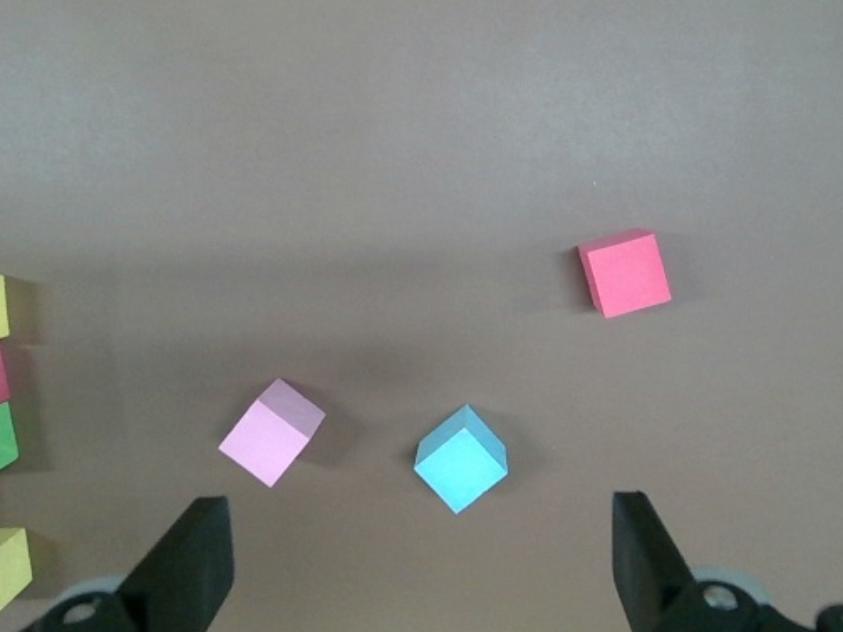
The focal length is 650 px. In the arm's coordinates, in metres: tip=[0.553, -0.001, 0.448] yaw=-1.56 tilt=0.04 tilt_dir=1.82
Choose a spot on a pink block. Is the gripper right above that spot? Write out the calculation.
Pink block: pixel (624, 267)
Spot straight below the gripper: (470, 268)
Offset right in the picture ≈ 0.132 m
Offset up in the picture ≈ 0.008 m
Picture right, in the arm's axes = (cos(yaw), sin(yaw)) = (cos(-1.56), sin(-1.56)) = (0.011, -1.000)
Picture up, in the arm's axes = (-sin(yaw), cos(yaw)) = (1.000, 0.011)
Move = offset right · picture right + offset up · picture up = 0.132 · (0.011, -1.000) + 0.008 · (1.000, 0.011) = (0.009, -0.132) m
Target = tip + move = (0.553, -0.001) + (0.009, -0.132) = (0.562, -0.133) m
Distance to move = √(0.009² + (-0.132)²) = 0.132 m
Lined up (within 0.02 m)? 0.132 ≥ 0.02, so no
